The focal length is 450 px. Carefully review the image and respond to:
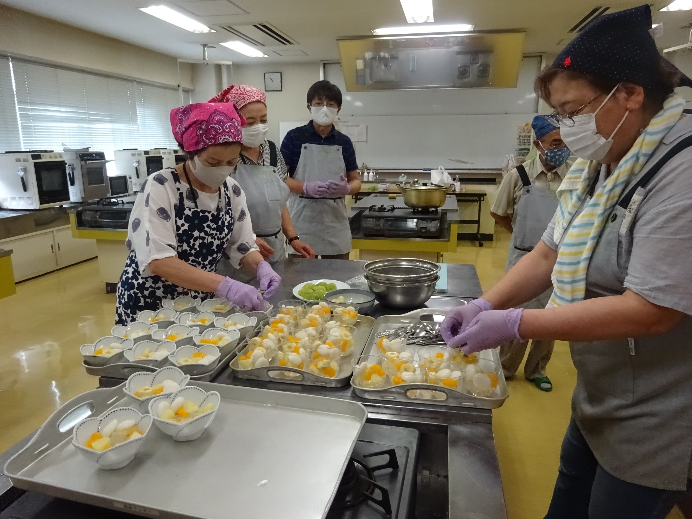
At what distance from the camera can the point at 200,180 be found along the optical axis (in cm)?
161

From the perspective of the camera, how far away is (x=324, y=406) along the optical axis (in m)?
1.00

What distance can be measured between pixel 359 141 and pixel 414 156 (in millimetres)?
1020

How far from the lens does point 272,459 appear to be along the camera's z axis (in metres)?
0.87

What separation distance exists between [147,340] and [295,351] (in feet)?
1.35

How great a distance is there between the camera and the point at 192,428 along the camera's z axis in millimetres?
889

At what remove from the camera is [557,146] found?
2.42 meters

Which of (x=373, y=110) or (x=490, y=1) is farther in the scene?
(x=373, y=110)

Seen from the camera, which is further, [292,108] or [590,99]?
[292,108]

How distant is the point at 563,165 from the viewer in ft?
8.23

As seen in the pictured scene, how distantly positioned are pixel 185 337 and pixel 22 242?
14.9ft

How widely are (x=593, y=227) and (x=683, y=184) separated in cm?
20

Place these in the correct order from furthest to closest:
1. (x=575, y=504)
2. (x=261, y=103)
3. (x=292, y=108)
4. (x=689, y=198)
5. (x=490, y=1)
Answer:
(x=292, y=108) → (x=490, y=1) → (x=261, y=103) → (x=575, y=504) → (x=689, y=198)

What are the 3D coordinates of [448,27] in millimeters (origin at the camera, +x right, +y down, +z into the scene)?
(1262, -2848, 5480)

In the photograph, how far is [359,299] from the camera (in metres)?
1.66

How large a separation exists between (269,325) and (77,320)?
3.27 meters

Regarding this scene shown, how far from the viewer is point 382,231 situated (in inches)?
140

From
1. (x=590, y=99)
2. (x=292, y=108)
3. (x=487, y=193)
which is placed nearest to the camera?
(x=590, y=99)

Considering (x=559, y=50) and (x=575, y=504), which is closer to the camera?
(x=575, y=504)

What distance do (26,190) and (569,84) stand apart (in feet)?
17.6

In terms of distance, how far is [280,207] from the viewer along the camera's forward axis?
2.39 metres

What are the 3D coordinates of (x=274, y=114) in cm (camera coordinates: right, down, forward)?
(-131, -267, 825)

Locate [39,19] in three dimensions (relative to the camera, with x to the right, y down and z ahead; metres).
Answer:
(-3.51, -2.75, 5.13)
